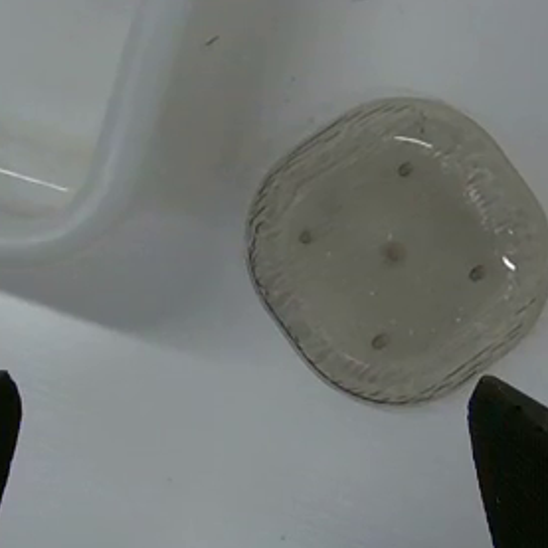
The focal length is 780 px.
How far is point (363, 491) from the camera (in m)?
0.391
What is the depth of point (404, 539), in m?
0.391
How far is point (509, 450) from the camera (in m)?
0.122
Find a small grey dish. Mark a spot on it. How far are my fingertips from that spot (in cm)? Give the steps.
Where the fingertips would meet: pixel (242, 389), depth ≈ 14.9 cm
Small grey dish: pixel (402, 246), depth ≈ 40.2 cm
Ahead = object depth − fingertip depth = 40.2 − 14.9 = 25.3 cm
Right of the fingertips ≈ 7.3 cm
Down from the fingertips ≈ -4.1 cm
Total distance = √(ahead² + right² + down²) = √(25.3² + 7.3² + (-4.1)²) = 26.6 cm
